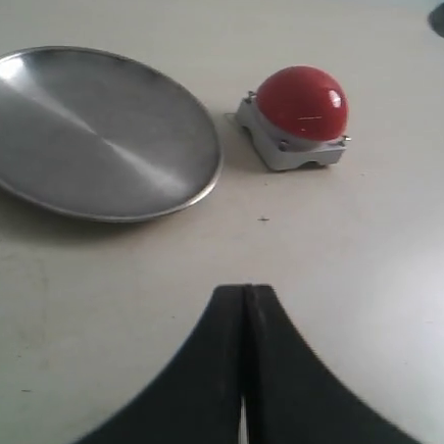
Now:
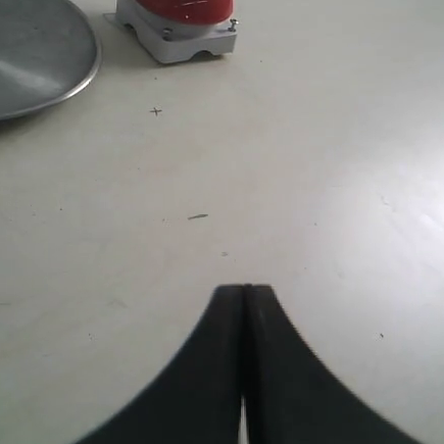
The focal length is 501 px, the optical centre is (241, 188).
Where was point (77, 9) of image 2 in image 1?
[204, 111]
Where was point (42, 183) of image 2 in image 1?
[162, 287]
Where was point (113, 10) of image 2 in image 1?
[234, 111]
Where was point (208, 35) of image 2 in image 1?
[320, 148]
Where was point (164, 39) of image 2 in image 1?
[280, 149]
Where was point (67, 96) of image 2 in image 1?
[192, 202]
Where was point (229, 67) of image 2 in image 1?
[333, 178]
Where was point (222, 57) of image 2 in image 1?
[326, 167]
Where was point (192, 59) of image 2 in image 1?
[300, 168]
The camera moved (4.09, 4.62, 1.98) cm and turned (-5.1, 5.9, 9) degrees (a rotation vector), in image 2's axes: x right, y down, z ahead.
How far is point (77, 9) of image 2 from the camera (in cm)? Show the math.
In image 1: (204, 111)
Lens distortion: small
With the camera's turn undone = (204, 111) rotated by (5.1, -5.9, -9) degrees = (135, 74)
Parallax in y = 74 − 9 = 65 px
Pixels from centre = 74 − 188 = -114 px
Depth = (focal length × move down − pixels from centre × move ahead) / parallax = (501 × 4.62 − (-114) × 1.98) / 65 = (2314.62 − (-225.72)) / 65 = 2540.34 / 65 = 39.1 cm
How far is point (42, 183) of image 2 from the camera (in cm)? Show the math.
In image 1: (162, 287)
Lens distortion: small
With the camera's turn undone = (162, 287) rotated by (5.1, -5.9, -9) degrees = (123, 258)
Parallax in x = 123 − 42 = 81 px
Pixels from centre = 123 − 241 = -118 px
Depth = (focal length × move right − pixels from centre × move ahead) / parallax = (501 × 4.09 − (-118) × 1.98) / 81 = (2049.09 − (-233.64)) / 81 = 2282.73 / 81 = 28.2 cm
